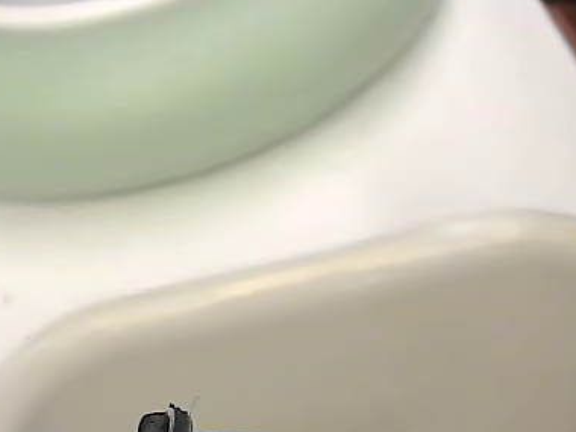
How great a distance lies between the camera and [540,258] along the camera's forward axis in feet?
0.871

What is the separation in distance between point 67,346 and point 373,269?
7.9 centimetres

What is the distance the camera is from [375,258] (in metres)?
0.264

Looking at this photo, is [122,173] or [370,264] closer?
[370,264]

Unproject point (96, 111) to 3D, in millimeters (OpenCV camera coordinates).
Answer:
(-66, -36, 354)

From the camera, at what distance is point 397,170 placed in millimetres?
392

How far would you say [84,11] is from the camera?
35.8 cm

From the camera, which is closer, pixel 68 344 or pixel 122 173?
pixel 68 344

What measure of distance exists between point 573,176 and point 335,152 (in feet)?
0.302

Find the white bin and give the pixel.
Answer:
[320, 313]

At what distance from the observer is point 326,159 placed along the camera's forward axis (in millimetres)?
401

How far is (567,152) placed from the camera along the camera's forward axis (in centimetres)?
38.6

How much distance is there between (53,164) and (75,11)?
0.183ft

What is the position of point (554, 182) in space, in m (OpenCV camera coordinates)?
(0.098, -0.013, 0.377)

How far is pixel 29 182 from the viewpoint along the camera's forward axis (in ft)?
1.220

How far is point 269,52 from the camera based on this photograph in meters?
0.360
